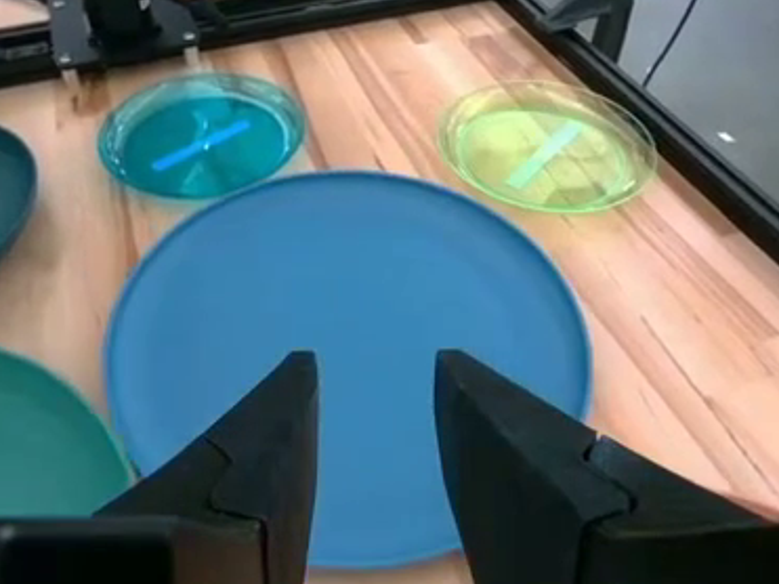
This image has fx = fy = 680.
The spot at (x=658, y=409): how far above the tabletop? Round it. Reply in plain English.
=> Relative to the tabletop, the height of the spot at (x=658, y=409) is 0 centimetres.
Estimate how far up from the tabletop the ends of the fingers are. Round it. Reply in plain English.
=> To bring its tips level with the tabletop, the hand must descend 23 centimetres.
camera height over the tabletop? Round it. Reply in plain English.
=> The lens's height over the tabletop is 32 centimetres.
